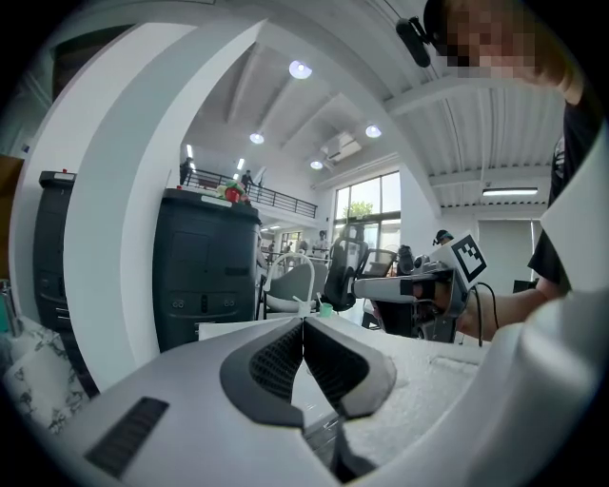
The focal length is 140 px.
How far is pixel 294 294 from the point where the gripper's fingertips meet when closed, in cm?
84.7

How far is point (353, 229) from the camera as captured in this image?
1350mm

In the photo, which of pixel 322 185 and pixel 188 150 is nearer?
pixel 188 150

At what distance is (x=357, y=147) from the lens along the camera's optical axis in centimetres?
503.8

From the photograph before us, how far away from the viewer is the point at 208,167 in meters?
4.88

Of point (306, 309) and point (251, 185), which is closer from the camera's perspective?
point (306, 309)

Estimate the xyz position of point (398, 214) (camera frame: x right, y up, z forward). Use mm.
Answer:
(3363, 1053, 4434)

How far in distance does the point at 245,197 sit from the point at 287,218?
633.7 centimetres

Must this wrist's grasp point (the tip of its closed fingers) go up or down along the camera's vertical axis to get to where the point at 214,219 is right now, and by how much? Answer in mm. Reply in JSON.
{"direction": "up", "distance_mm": 168}

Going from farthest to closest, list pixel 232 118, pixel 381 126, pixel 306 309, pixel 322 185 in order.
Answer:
pixel 322 185 → pixel 232 118 → pixel 381 126 → pixel 306 309

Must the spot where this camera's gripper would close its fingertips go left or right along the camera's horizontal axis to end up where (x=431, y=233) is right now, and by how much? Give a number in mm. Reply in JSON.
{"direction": "right", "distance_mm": 3631}

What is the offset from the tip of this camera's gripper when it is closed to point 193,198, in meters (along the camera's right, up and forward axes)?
(-0.440, 0.238, 0.370)

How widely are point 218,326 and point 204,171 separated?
21.176 ft

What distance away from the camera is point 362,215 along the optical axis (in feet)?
19.10

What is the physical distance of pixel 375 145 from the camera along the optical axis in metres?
4.46

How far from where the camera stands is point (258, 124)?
4640mm

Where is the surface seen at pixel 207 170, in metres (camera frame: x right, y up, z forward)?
(-3.868, 3.043, 4.920)

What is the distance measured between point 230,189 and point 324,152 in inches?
263.97

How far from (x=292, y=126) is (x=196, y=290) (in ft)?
21.24

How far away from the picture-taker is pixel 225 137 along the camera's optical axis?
4565mm

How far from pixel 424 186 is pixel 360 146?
3.98 metres

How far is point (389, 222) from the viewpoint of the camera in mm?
4715

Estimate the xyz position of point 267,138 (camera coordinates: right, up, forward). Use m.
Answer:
(-1.488, 4.639, 5.353)

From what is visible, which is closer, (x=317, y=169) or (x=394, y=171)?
(x=394, y=171)

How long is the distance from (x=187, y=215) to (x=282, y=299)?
28.43 inches

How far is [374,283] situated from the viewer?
15.6 centimetres

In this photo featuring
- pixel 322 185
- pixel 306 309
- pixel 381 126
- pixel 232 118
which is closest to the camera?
pixel 306 309
